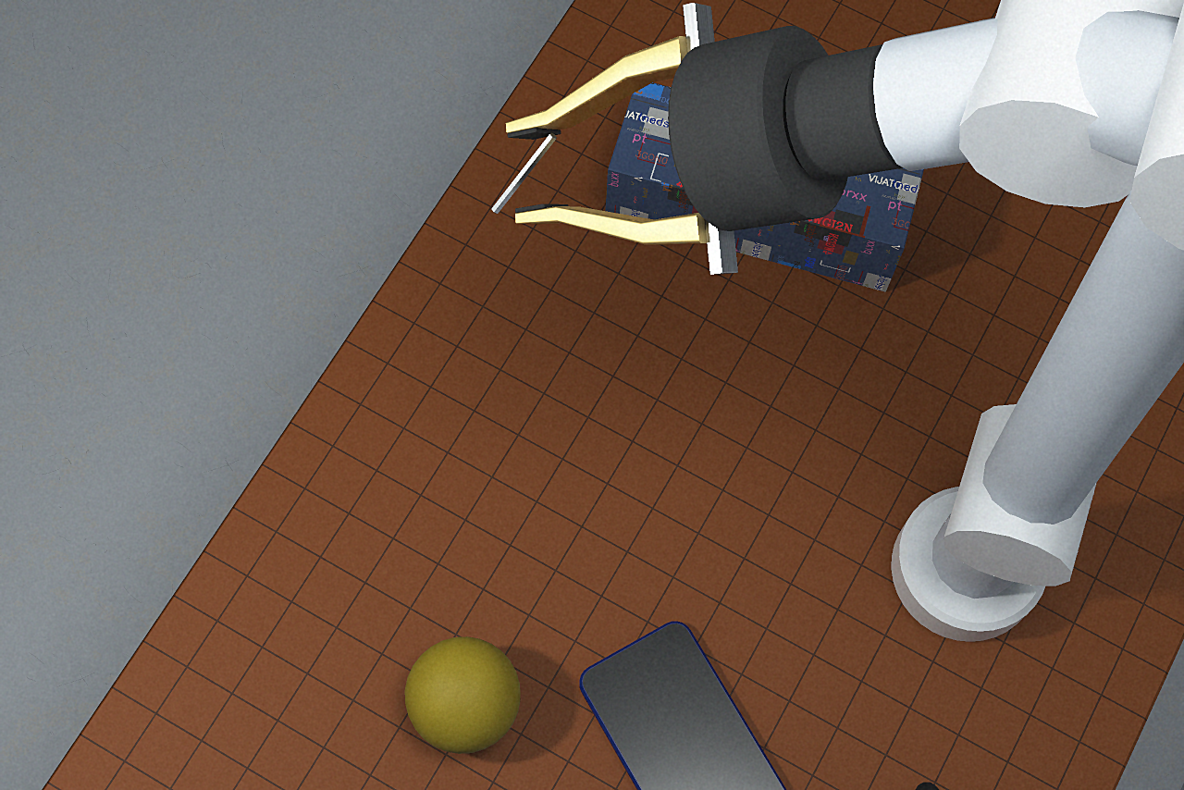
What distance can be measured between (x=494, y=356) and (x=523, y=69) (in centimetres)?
84.2

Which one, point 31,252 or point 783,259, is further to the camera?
point 31,252

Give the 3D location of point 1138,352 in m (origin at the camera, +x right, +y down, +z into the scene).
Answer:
(0.217, -0.017, 0.700)

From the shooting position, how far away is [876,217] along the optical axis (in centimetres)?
109.6

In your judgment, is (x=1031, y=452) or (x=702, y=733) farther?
(x=702, y=733)

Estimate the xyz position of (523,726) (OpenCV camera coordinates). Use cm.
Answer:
(-4.1, 19.7, 104.7)

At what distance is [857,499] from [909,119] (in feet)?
1.519

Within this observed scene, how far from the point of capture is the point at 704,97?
0.708 meters

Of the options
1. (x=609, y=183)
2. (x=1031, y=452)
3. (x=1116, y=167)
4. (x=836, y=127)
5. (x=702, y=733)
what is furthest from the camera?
(x=609, y=183)

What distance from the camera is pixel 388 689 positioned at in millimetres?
1053

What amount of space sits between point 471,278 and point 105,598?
71.8 cm

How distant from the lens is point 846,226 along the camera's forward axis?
3.588 ft

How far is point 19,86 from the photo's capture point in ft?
6.192

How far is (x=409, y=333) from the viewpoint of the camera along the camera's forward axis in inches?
44.68

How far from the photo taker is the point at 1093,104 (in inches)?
24.22

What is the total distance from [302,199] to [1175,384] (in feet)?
3.292

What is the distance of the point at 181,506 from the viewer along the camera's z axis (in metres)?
1.725
